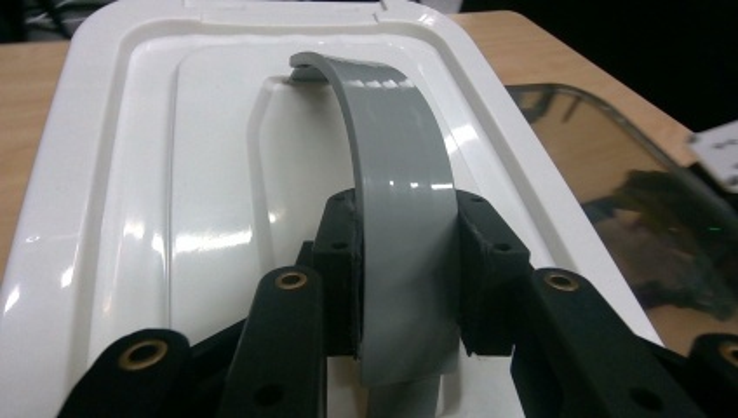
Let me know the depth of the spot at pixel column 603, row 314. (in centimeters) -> I'd estimate 6.4 centimeters.
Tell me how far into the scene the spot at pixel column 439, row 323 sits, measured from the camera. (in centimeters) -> About 9.0 centimeters.
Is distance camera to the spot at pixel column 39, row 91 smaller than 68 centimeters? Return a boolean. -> True
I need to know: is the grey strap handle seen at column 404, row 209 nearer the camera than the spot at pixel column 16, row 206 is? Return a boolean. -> True
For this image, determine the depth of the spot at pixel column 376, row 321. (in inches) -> It's 3.3 inches away.
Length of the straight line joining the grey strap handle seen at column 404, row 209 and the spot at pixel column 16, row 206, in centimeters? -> Around 34.4 centimeters, point to point.
